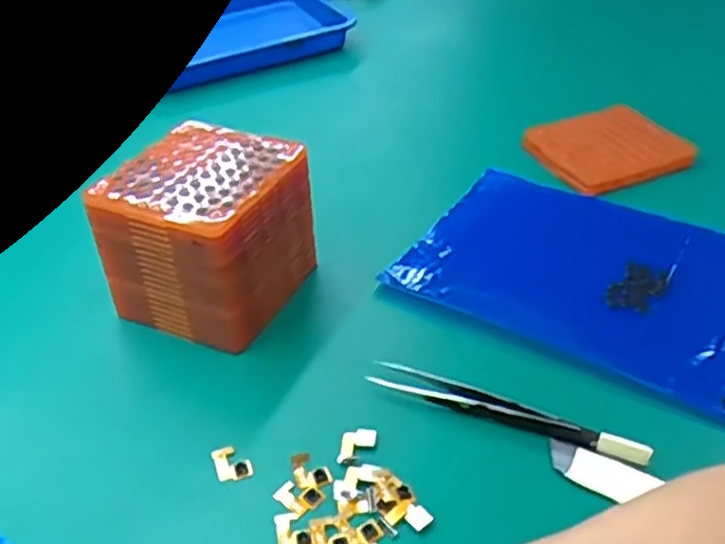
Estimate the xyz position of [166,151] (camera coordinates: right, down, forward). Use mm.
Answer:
(-106, -66, 388)

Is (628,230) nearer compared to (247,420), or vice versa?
(247,420)

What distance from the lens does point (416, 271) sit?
414mm

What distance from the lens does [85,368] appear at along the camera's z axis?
0.367 metres

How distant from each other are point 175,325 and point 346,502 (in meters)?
0.139

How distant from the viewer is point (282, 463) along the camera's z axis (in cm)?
31.6

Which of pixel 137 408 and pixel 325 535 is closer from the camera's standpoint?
pixel 325 535

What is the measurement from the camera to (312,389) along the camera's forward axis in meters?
0.352

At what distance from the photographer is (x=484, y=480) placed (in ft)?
1.002

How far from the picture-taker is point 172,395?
0.351 meters

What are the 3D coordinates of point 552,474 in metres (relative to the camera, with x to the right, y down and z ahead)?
(0.081, 0.086, 0.304)

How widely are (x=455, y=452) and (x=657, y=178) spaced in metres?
0.272

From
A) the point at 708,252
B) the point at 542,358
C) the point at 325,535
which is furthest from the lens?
the point at 708,252

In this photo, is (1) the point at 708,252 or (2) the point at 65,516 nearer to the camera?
(2) the point at 65,516

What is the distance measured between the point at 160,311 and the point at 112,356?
0.034 metres

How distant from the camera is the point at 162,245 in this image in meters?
0.347

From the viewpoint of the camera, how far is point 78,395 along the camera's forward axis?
1.154ft

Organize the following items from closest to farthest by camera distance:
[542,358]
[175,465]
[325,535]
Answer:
[325,535] < [175,465] < [542,358]

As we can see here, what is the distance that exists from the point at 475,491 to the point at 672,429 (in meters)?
0.103

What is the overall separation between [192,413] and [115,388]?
0.044 m

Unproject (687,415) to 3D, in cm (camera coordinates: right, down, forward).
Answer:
(14.8, 6.6, 32.6)

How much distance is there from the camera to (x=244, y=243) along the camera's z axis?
35.0 cm
